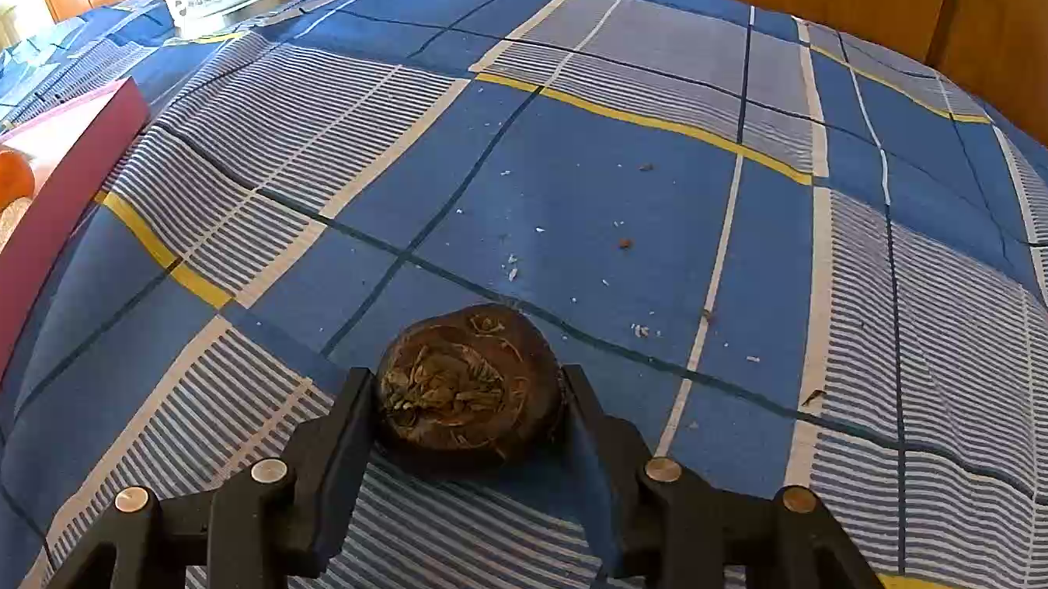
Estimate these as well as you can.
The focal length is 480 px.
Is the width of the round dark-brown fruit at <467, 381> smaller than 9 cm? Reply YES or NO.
YES.
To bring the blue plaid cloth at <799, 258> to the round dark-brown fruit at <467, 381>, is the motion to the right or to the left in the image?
Left.
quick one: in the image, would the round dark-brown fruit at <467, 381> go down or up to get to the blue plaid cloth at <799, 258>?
Up.
